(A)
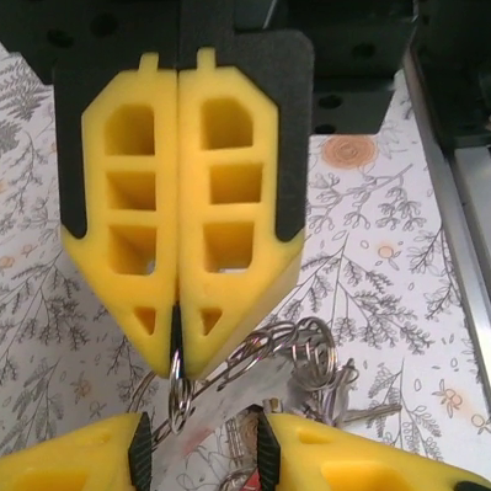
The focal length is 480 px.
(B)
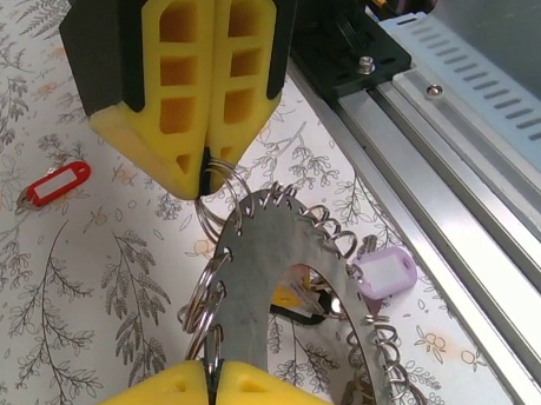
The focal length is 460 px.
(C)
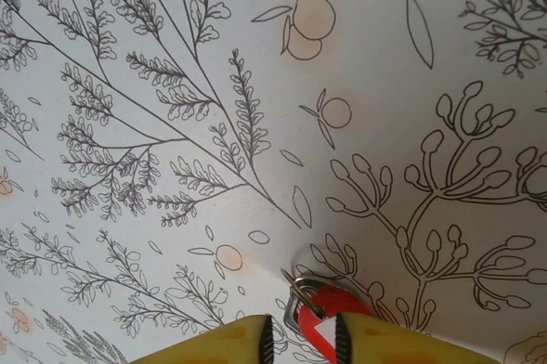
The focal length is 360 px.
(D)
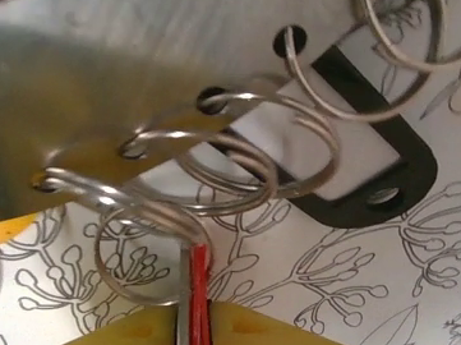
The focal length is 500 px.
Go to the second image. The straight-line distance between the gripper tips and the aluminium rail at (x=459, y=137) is 26.4 cm.
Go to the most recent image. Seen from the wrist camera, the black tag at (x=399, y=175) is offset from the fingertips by 3.6 cm to the right.
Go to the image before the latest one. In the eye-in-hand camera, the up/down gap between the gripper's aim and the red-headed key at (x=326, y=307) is 0.3 cm up.
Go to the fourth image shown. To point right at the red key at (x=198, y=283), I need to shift 0.1 cm to the right and 1.8 cm up.
